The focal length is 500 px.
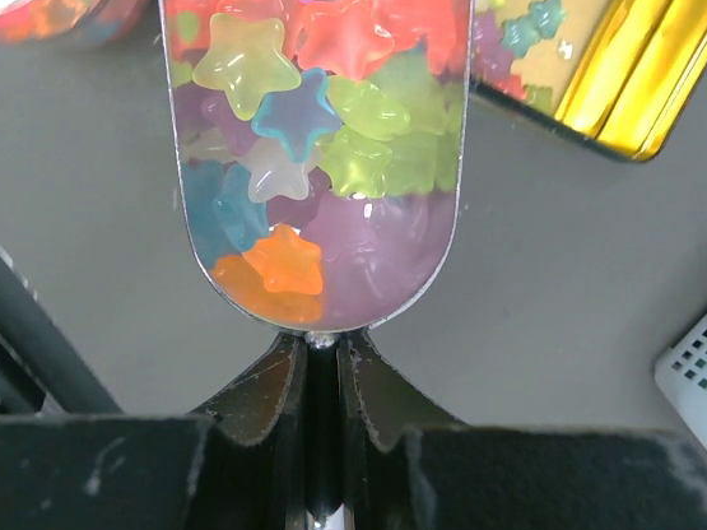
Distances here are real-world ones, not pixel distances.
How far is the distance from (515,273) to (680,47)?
0.153 meters

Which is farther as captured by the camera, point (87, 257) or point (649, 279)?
point (649, 279)

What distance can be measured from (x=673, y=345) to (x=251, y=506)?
43.5 cm

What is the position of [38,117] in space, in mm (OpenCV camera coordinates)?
(-151, -71, 232)

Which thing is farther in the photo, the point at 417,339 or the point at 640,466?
the point at 417,339

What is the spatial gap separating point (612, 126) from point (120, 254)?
0.931 ft

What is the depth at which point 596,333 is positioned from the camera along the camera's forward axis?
368 millimetres

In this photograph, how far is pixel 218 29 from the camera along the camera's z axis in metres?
0.094

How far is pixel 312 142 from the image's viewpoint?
10.1cm

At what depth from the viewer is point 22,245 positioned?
0.251 meters

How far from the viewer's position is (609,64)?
0.284 metres

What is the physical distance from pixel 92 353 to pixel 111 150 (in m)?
0.118

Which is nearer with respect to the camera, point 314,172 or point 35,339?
point 314,172

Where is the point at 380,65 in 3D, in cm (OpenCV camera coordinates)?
(0.5, -3.9, 9.8)

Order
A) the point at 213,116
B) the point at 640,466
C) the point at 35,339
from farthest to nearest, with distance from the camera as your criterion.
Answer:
the point at 35,339, the point at 213,116, the point at 640,466

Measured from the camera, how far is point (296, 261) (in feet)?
0.350

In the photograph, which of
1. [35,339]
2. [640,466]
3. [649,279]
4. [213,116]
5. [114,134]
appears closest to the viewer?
[640,466]

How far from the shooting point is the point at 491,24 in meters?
0.260

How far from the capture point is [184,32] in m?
0.094

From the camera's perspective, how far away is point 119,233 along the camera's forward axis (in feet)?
0.857

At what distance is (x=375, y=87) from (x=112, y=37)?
162 mm

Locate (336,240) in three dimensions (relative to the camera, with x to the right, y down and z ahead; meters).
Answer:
(-0.004, -0.005, 0.108)

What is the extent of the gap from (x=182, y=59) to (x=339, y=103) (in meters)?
0.032
